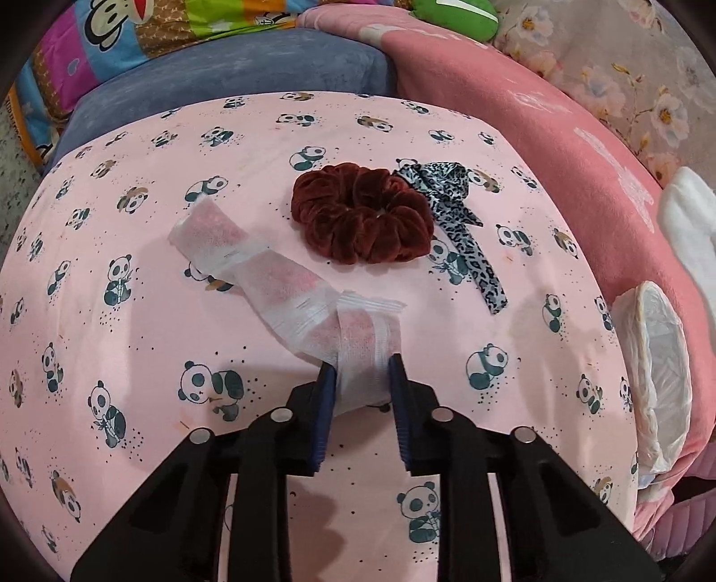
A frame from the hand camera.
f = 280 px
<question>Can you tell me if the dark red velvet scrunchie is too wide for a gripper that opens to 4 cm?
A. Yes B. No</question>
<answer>A</answer>
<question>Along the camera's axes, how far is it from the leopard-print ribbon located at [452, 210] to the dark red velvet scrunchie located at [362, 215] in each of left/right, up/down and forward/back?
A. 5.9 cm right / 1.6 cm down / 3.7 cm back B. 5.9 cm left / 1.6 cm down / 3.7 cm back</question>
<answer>B</answer>
